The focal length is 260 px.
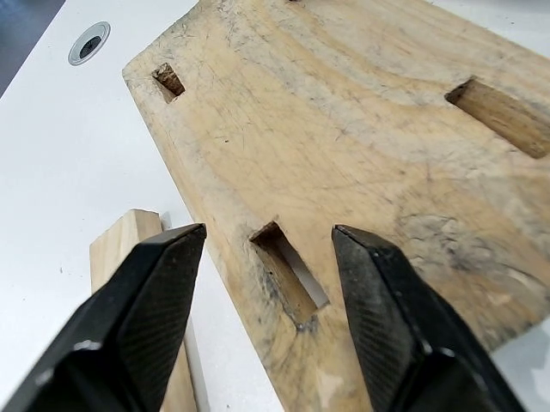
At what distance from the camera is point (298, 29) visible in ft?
0.462

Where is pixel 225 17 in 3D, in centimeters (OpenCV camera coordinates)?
(-3.1, -12.7, 16.4)

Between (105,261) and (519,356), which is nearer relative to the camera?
(519,356)

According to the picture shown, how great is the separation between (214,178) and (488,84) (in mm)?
118

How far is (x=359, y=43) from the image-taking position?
0.410 feet

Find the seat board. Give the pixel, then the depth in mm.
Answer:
[361,145], 109 mm

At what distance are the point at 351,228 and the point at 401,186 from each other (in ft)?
0.091

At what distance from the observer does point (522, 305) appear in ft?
0.247

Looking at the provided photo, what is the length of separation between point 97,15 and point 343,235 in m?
0.385

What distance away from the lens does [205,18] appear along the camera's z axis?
0.171 meters

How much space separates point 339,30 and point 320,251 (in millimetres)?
114

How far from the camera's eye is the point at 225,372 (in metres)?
0.121

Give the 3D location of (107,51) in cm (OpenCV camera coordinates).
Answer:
(-16.3, -16.4, 25.4)

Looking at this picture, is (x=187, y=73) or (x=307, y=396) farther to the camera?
(x=187, y=73)

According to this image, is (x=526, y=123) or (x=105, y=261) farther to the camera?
(x=105, y=261)

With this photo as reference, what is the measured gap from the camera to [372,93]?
0.375 feet

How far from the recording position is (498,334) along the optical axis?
0.246 ft

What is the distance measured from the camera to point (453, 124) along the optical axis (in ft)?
0.323
